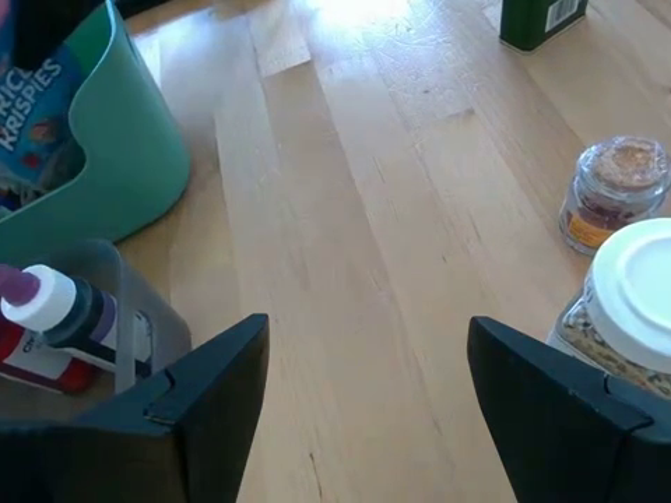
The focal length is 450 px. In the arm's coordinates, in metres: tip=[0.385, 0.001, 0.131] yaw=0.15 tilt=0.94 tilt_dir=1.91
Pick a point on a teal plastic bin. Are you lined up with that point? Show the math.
Teal plastic bin: pixel (127, 187)
Where the gripper would land if it went straight down: (418, 441)
Offset right in the picture ≈ -0.164 m
Offset up in the picture ≈ 0.152 m
Picture right, in the arm's axes = (cos(yaw), sin(yaw)) = (cos(0.15), sin(0.15)) = (0.989, 0.149)
Picture up, in the arm's axes = (-sin(yaw), cos(yaw)) = (-0.149, 0.989)
Move = offset right × picture right + offset up × picture up = -0.164 × (0.989, 0.149) + 0.152 × (-0.149, 0.989) = (-0.185, 0.126) m
New position = tip + move = (0.385, 0.001) + (-0.185, 0.126) = (0.200, 0.127) m
Length of the move = √((-0.185)² + 0.126²) = 0.224 m
Lined up (within 0.02 m)? 0.224 ≥ 0.02, so no
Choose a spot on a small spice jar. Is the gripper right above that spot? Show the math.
Small spice jar: pixel (621, 183)
Where the gripper would land if it went straight down: (418, 441)
Offset right in the picture ≈ 0.106 m
Offset up in the picture ≈ 0.092 m
Picture right, in the arm's axes = (cos(yaw), sin(yaw)) = (cos(0.15), sin(0.15)) = (0.989, 0.149)
Picture up, in the arm's axes = (-sin(yaw), cos(yaw)) = (-0.149, 0.989)
Move = offset right × picture right + offset up × picture up = 0.106 × (0.989, 0.149) + 0.092 × (-0.149, 0.989) = (0.091, 0.107) m
New position = tip + move = (0.385, 0.001) + (0.091, 0.107) = (0.476, 0.108) m
Length of the move = √(0.091² + 0.107²) = 0.140 m
Lined up (within 0.02 m)? 0.140 ≥ 0.02, so no
